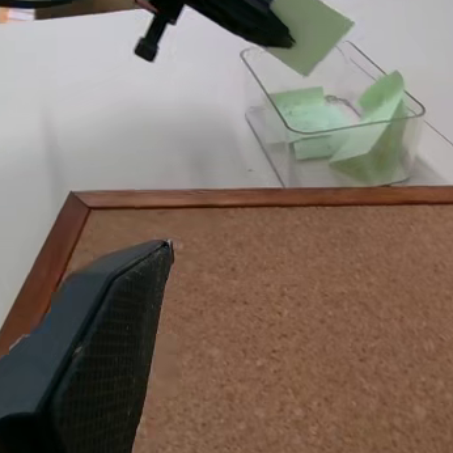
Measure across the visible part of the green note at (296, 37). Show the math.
True size ≈ 4.8 cm
Edge pixels: (281, 61), (321, 1)
Apparent size = √((321 - 281)² + (61 - 1)²) = 72 px
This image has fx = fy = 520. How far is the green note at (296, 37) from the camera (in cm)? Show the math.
Distance from the camera = focal length · true size / apparent size = 520 · 4.8 / 72 = 34.7 cm
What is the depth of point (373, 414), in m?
0.216
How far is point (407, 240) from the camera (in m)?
0.303
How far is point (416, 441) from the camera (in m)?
0.207
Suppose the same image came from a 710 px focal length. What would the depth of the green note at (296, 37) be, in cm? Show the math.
Distance from the camera = focal length · true size / apparent size = 710 · 4.8 / 72 = 47.3 cm
